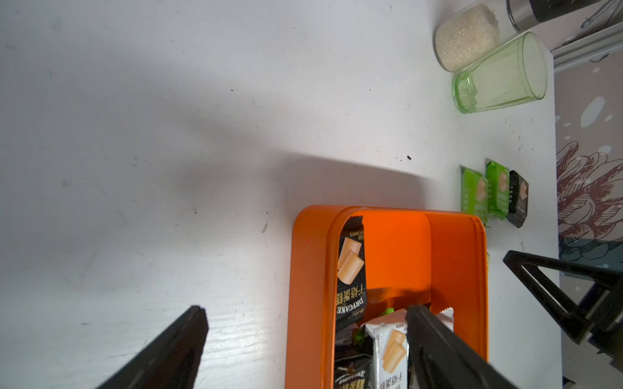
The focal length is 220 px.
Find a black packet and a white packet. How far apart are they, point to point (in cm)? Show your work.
Black packet: pixel (518, 206), depth ≈ 35.6 cm
White packet: pixel (386, 328), depth ≈ 18.1 cm
Gap in the image plane ≈ 29.1 cm
Depth gap = 35.6 - 18.1 = 17.5 cm
Distance = √(gap in the image plane² + depth gap²) = √(29.1² + 17.5²) = 34.0 cm
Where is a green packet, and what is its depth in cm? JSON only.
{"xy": [498, 173], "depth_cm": 33.3}
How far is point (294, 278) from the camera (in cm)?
17.3
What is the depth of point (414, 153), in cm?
26.3
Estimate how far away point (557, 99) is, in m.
0.54
